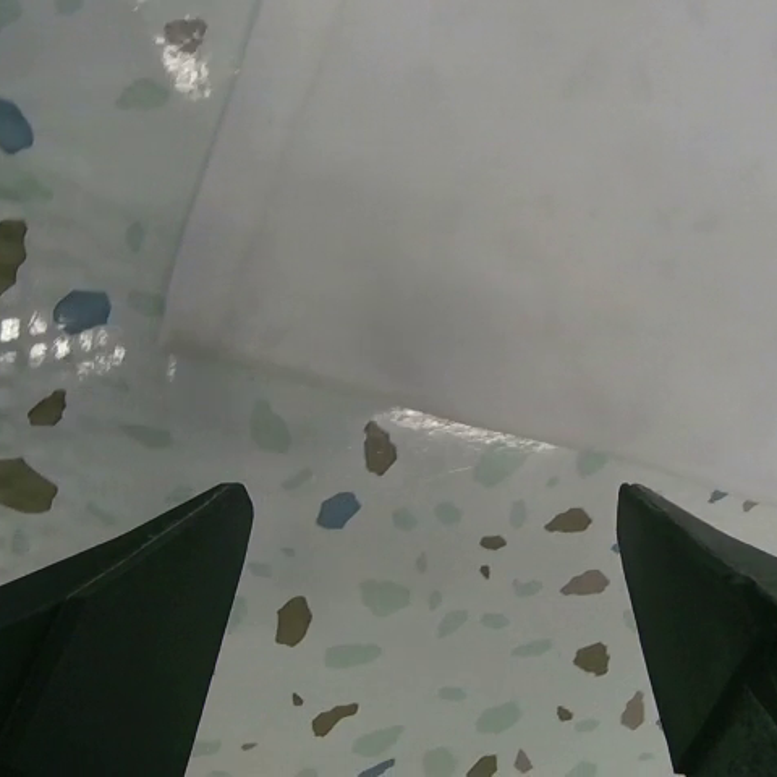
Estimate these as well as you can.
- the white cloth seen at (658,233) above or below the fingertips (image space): Above.
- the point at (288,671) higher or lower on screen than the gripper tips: Lower.
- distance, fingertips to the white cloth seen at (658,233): 133 millimetres.
